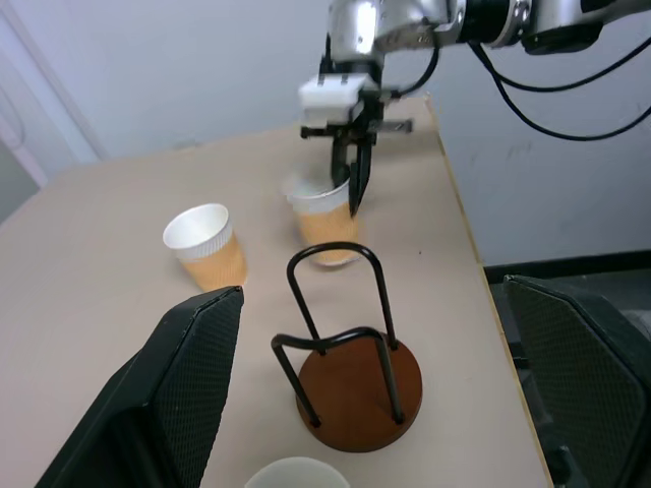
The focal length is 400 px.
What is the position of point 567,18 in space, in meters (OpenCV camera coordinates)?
(0.202, -0.191, 0.331)

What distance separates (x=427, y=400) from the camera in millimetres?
306

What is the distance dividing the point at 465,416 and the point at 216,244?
27.2 centimetres

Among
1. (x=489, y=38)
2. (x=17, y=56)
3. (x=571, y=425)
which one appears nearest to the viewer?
(x=571, y=425)

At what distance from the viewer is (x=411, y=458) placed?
0.915 ft

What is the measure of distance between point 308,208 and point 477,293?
0.579 feet

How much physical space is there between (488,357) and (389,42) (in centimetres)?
28.3

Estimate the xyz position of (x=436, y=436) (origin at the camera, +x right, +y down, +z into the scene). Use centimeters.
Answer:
(8.0, 13.7, 28.6)

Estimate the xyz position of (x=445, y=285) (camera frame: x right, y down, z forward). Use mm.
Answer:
(113, 37, 378)

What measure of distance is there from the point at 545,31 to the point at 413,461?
0.37 meters

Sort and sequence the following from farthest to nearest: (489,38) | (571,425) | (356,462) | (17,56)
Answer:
(17,56), (489,38), (356,462), (571,425)

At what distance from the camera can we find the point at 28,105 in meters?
0.89

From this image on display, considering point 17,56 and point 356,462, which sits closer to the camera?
point 356,462

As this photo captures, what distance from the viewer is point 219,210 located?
0.43 m

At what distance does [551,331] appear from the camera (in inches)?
3.23

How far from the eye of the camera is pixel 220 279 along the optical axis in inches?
16.84

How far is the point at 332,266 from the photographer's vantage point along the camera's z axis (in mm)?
423

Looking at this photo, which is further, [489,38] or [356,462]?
[489,38]

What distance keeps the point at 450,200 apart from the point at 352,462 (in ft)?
0.97

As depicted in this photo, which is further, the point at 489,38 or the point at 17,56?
the point at 17,56

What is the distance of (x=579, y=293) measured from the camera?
0.08 metres

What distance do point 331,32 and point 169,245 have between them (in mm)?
254

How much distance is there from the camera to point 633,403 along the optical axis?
0.06m
